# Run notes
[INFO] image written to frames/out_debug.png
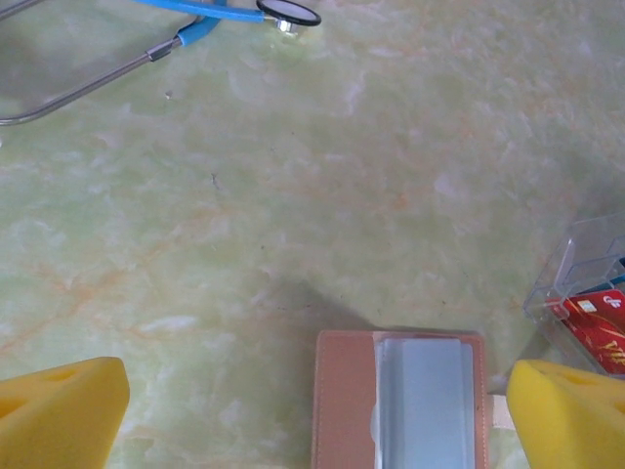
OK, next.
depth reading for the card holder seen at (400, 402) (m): 0.249
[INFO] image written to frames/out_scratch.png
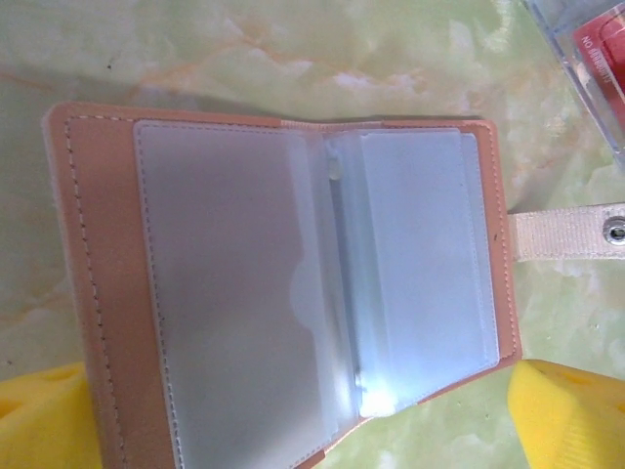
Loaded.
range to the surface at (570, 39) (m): 0.188
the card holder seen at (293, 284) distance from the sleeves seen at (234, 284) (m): 0.019
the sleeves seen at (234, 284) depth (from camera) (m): 0.110
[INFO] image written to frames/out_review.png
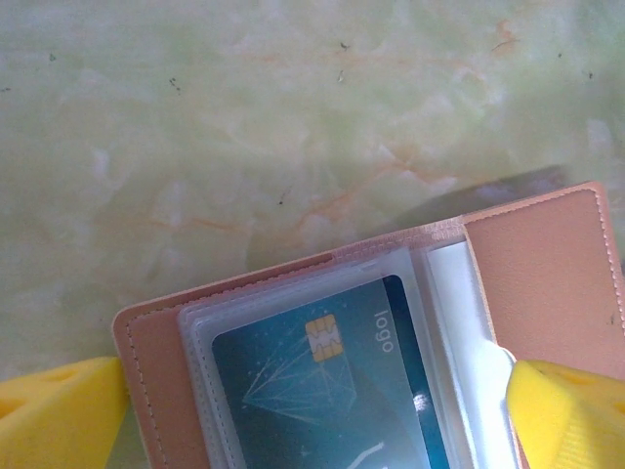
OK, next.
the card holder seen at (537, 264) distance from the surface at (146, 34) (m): 0.137
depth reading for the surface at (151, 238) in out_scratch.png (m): 0.099
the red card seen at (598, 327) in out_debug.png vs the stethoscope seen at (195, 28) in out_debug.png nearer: stethoscope
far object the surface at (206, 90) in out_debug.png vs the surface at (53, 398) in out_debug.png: surface at (206, 90) in out_debug.png
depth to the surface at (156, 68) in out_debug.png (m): 0.242
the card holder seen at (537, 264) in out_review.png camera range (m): 0.125
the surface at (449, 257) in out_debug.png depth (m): 0.287
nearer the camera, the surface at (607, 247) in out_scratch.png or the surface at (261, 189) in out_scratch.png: surface at (261, 189) in out_scratch.png
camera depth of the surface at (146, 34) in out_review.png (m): 0.102
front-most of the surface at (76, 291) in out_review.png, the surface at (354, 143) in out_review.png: surface at (76, 291) in out_review.png
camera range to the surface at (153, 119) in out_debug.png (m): 0.236
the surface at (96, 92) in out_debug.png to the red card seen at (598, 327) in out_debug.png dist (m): 0.385
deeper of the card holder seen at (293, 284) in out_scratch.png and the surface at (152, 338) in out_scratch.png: card holder seen at (293, 284) in out_scratch.png
